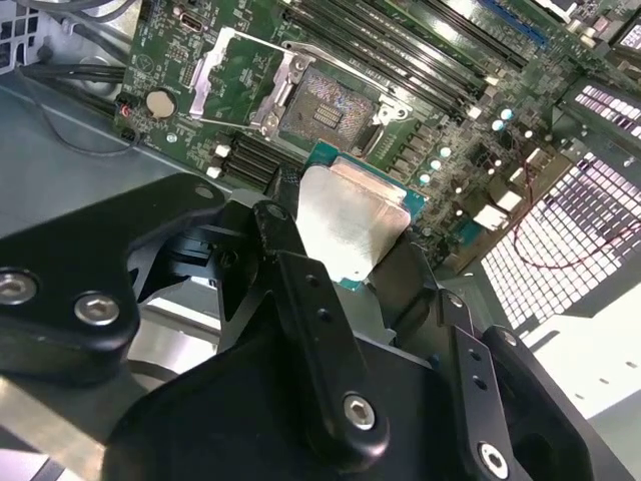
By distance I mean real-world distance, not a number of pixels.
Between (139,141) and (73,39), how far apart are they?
0.270ft

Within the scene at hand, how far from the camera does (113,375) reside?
2.39 inches

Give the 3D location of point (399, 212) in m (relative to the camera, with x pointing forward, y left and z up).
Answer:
(0.141, -0.028, 0.009)

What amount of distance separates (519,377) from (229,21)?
264mm

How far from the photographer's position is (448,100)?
11.24 inches

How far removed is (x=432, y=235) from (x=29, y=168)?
0.997 ft

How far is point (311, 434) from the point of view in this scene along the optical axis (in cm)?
6.0

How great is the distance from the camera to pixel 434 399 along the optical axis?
82 millimetres

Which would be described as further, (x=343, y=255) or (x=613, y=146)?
(x=613, y=146)

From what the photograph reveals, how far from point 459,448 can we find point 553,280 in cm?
22.5

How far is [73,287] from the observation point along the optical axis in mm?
61

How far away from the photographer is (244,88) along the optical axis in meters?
0.286

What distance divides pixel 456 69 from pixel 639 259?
0.161 meters

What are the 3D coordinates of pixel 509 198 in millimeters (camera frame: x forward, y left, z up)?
(301, -145, 30)

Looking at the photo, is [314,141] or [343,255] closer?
[343,255]

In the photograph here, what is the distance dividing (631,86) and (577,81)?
57 millimetres

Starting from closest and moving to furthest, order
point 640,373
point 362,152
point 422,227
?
1. point 362,152
2. point 422,227
3. point 640,373

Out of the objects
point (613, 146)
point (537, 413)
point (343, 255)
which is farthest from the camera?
point (613, 146)

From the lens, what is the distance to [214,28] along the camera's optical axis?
26.4 cm

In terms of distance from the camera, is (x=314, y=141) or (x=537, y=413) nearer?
(x=537, y=413)

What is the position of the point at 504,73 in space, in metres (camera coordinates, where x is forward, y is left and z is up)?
(0.272, -0.128, 0.114)

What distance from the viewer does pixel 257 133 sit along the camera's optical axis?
0.304 meters

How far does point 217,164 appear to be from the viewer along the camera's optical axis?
303 millimetres
